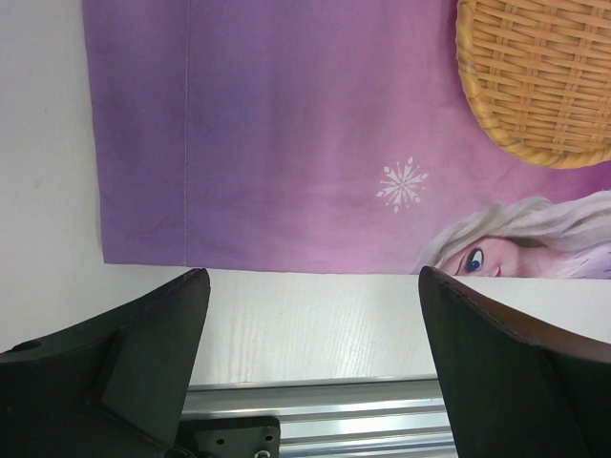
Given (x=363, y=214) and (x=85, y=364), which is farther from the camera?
(x=363, y=214)

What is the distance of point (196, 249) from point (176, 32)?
12.3cm

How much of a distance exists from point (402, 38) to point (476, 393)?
182 millimetres

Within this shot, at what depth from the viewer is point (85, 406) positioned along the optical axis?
0.231ft

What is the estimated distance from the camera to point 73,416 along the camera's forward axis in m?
0.07

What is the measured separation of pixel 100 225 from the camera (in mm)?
222

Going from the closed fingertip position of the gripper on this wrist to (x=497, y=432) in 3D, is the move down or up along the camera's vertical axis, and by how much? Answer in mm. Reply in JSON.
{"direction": "down", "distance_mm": 28}

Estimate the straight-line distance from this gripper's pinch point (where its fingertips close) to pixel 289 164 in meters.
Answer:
0.10

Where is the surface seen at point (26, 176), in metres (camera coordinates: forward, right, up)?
(0.205, -0.158, 0.030)

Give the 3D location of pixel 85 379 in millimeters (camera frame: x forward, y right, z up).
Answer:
(70, -43, -29)

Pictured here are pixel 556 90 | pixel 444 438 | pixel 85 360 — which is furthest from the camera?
pixel 444 438

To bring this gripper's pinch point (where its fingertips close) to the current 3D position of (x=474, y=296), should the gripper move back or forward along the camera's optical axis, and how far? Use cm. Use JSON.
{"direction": "back", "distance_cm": 4.0}

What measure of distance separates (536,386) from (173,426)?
0.330 feet

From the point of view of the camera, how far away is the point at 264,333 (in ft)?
0.91

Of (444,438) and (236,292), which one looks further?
(444,438)

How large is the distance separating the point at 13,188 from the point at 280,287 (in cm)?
16.8

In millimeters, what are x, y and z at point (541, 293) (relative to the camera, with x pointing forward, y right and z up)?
(305, 191, -53)

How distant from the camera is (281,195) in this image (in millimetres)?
232

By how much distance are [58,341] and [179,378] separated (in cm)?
4.7

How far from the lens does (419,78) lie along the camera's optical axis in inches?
8.43

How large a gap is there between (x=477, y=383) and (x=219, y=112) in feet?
0.58

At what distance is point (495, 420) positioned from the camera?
8.6 cm

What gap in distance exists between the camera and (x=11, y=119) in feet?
0.63

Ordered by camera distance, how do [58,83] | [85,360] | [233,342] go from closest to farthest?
[85,360] < [58,83] < [233,342]

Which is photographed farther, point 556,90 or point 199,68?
point 556,90

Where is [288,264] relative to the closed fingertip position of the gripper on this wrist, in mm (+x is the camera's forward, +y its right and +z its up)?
(105, -16, -5)

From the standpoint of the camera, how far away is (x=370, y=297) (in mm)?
279
